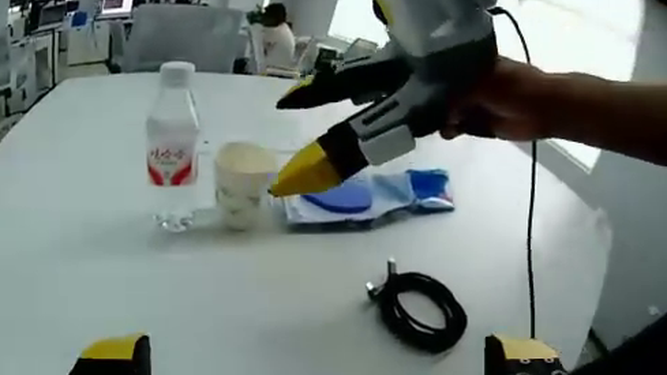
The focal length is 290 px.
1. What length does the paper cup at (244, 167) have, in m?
Roughly 0.099 m.
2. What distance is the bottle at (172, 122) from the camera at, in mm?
Roughly 234 mm.
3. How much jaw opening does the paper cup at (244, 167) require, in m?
Roughly 0.059 m.
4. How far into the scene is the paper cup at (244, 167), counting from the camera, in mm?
Roughly 302 mm.
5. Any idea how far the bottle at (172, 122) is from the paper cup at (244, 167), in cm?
Roughly 9.5 cm.
